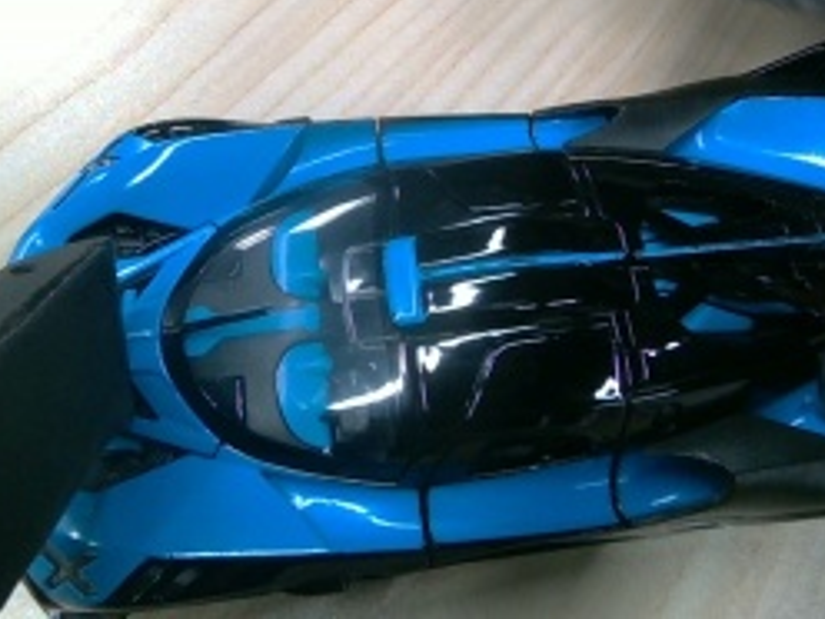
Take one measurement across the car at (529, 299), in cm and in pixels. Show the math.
Actual size ≈ 6.1 cm
Edges: (506, 114), (561, 544)
Apparent size = √((561 − 506)² + (544 − 114)²) = 434 px
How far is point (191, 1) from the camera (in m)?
0.153
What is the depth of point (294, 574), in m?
0.083
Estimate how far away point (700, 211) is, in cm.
9.8
